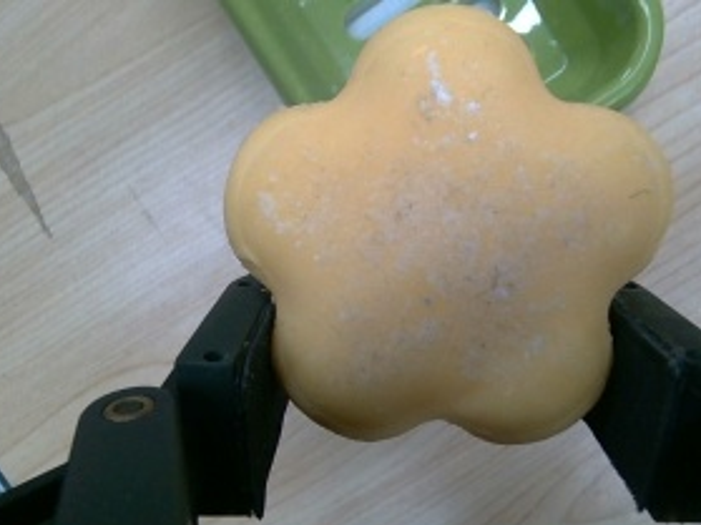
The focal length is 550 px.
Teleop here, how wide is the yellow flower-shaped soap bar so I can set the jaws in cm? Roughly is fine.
6
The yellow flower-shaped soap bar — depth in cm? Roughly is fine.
8
